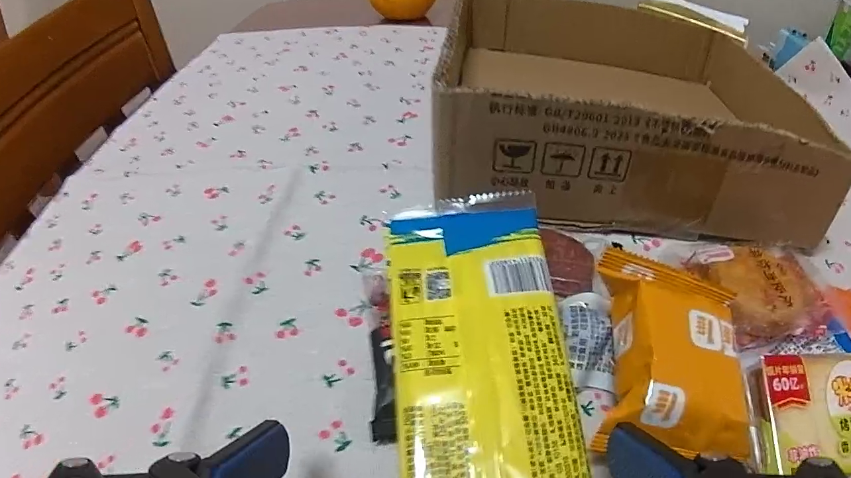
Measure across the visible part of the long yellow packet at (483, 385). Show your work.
Physical span: about 6.2 cm
Edge pixels: (396, 393), (571, 377)
Span in pixels = sqrt((571 - 396)^2 + (393 - 377)^2) = 176 px
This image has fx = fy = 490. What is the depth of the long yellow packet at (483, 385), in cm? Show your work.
Distance = focal length * physical span / span in pixels = 490 * 6.2 / 176 = 17.3 cm
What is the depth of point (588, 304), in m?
0.217
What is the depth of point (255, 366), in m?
0.199
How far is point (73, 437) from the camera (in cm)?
16.8
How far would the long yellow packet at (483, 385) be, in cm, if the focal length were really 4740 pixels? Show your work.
Distance = focal length * physical span / span in pixels = 4740 * 6.2 / 176 = 167.0 cm
